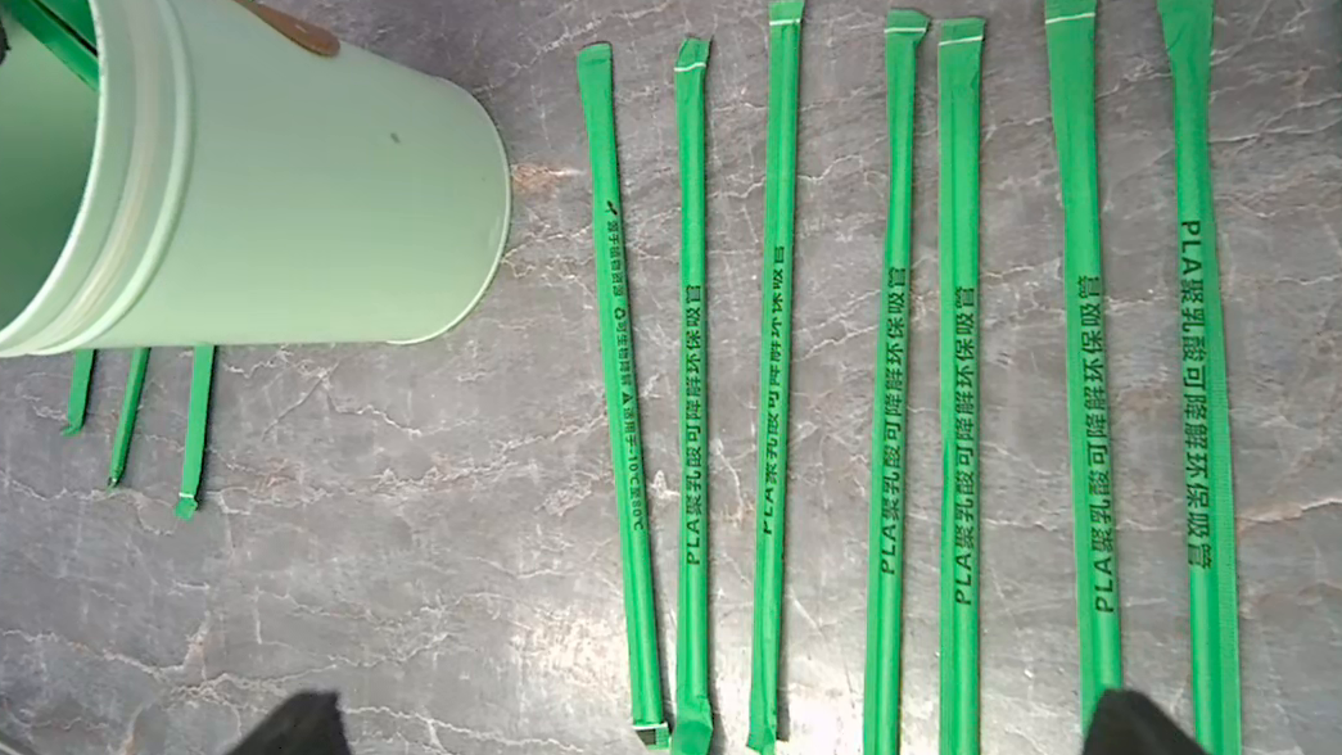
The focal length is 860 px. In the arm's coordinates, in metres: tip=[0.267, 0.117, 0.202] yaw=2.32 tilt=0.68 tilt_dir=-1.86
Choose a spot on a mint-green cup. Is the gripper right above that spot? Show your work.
Mint-green cup: pixel (294, 206)
Spot straight below the gripper: (943, 504)
Gap right in the image ≈ -0.170 m
Gap up in the image ≈ 0.082 m
Image right, in the arm's axes = (cos(yaw), sin(yaw)) = (cos(2.32), sin(2.32)) = (-0.681, 0.732)
Image up, in the arm's axes = (-sin(yaw), cos(yaw)) = (-0.732, -0.681)
Move = gap right * image right + gap up * image up = -0.170 * (-0.681, 0.732) + 0.082 * (-0.732, -0.681) = (0.056, -0.180) m
Goal = tip + move = (0.267, 0.117) + (0.056, -0.180) = (0.323, -0.063) m
Distance to move = sqrt(0.056^2 + (-0.180)^2) = 0.189 m
Lined up (within 0.02 m)? 0.189 >= 0.02, so no
